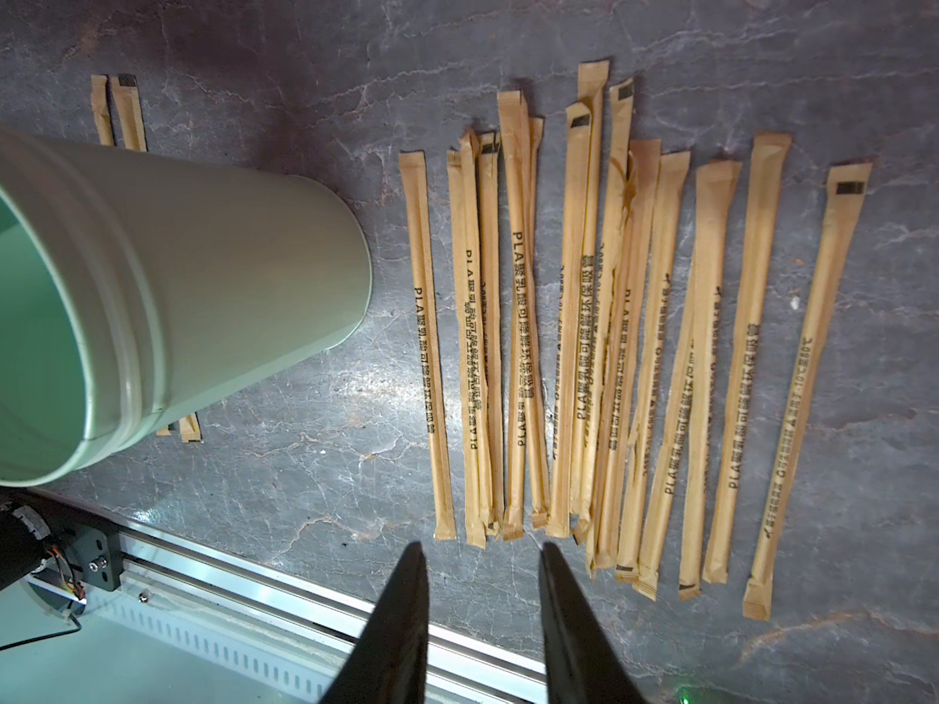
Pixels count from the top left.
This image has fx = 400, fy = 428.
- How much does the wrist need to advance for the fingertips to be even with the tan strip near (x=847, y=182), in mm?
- 134 millimeters or so.
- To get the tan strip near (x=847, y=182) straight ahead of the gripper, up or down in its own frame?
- It's up in the gripper's frame.
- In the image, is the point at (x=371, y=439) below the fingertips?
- No.
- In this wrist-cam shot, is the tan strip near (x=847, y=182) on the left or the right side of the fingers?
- For the tan strip near (x=847, y=182), it's right.
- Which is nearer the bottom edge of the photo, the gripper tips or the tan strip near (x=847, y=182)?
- The gripper tips are closer to the bottom edge than the tan strip near (x=847, y=182).
